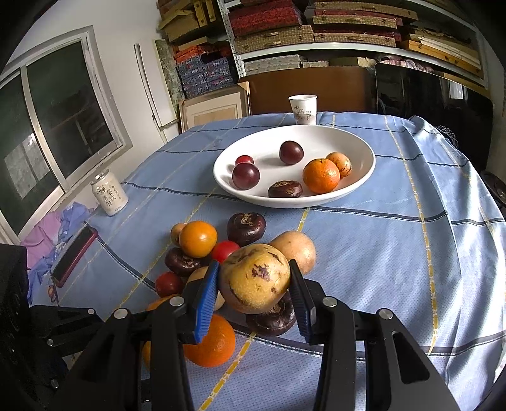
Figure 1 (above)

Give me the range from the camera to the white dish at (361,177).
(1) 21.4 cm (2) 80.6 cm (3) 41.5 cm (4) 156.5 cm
(1)

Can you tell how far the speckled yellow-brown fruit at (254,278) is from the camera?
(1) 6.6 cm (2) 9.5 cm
(2)

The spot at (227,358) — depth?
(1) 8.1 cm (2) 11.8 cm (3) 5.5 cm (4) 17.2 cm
(2)

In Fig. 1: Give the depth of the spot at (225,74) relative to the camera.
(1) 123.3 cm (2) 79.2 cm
(1)

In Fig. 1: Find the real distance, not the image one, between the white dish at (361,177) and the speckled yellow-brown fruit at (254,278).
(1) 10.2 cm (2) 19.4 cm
(2)

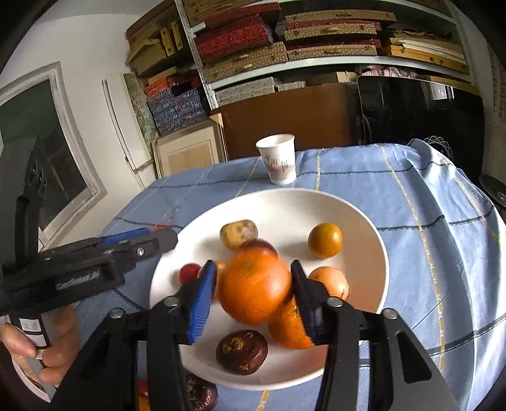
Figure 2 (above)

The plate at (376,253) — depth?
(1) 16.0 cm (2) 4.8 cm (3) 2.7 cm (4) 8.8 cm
(1)

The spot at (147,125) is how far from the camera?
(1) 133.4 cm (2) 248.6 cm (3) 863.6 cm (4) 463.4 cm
(1)

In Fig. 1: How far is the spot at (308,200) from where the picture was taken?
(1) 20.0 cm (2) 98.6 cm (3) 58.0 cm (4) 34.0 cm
(1)

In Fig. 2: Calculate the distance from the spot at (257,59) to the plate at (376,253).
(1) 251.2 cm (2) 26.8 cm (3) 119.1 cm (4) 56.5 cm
(3)

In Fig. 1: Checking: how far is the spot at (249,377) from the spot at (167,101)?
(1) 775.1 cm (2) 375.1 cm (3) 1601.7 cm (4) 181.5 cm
(4)

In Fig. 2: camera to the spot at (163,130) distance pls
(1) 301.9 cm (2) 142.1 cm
(2)

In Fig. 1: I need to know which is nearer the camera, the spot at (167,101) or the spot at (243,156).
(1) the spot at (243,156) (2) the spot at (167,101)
(1)

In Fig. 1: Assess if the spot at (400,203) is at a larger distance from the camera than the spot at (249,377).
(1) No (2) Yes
(2)

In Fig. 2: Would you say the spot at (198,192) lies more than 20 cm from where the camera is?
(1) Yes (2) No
(1)

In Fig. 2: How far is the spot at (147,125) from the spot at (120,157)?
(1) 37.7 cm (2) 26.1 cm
(1)

